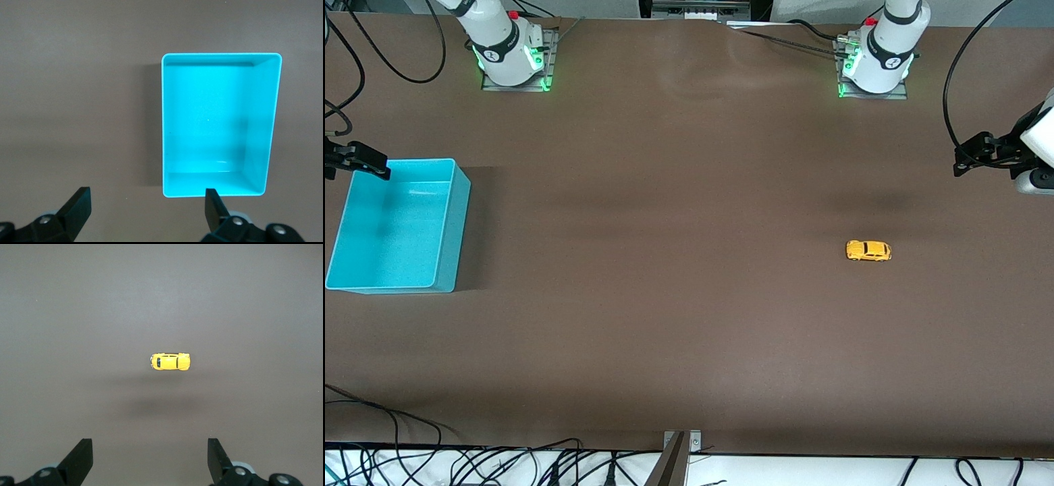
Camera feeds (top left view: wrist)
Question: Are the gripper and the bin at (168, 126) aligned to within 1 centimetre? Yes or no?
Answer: No.

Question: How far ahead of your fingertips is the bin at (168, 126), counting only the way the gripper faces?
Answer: 35.1 centimetres.

